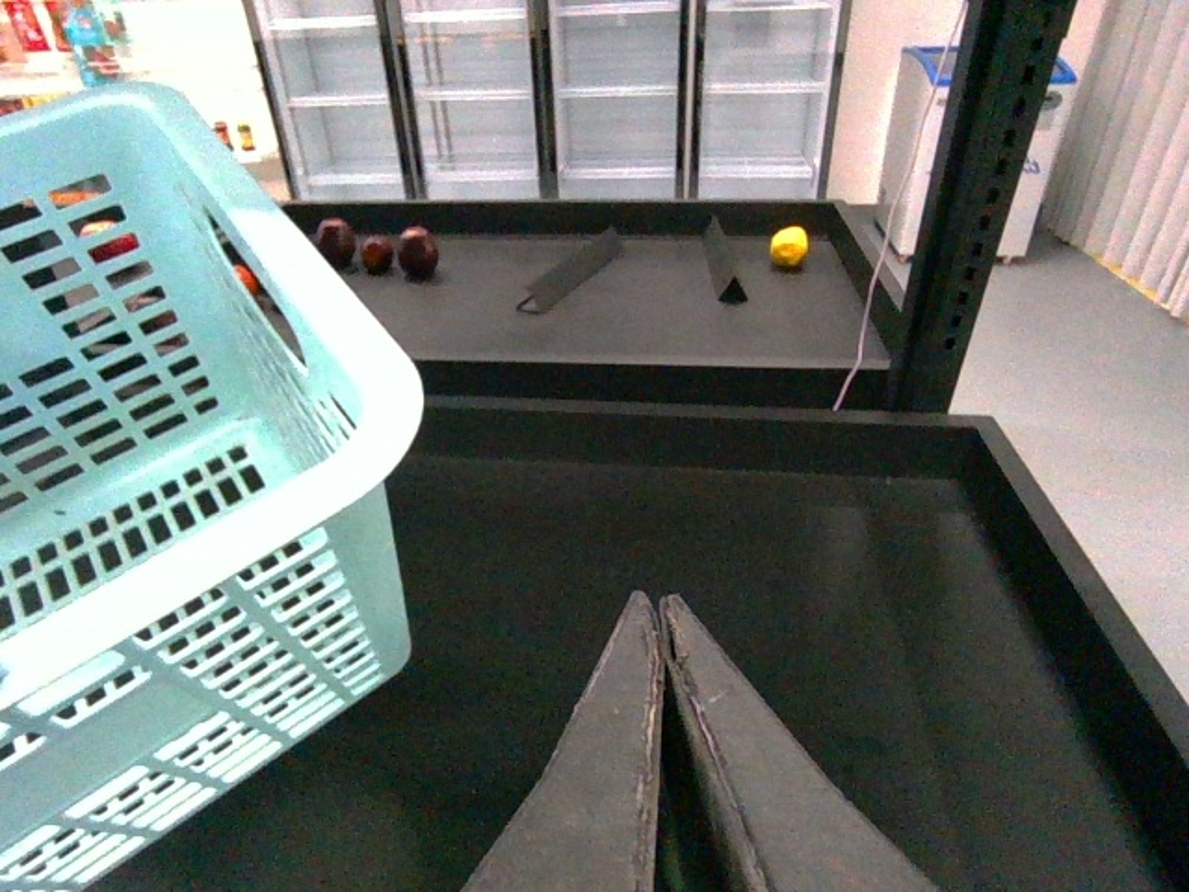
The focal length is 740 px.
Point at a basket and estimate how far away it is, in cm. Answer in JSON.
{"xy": [186, 465], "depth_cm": 42.6}
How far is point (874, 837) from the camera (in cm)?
6.1
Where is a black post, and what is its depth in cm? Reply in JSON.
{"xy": [976, 186], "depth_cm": 68.7}
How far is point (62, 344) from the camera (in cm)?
36.4
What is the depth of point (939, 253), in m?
0.753
